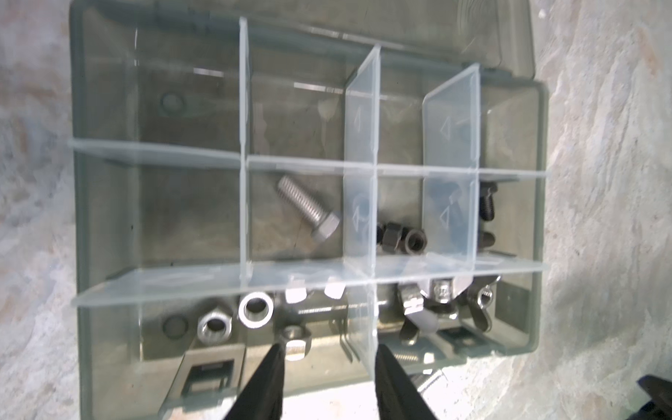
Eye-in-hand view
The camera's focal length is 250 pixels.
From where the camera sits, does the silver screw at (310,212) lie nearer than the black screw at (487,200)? yes
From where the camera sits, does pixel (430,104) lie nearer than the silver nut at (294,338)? no
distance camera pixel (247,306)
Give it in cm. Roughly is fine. 17 cm
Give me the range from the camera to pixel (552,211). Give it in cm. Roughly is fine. 27 cm
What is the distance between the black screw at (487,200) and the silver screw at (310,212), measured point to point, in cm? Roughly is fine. 16 cm
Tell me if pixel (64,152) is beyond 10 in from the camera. no
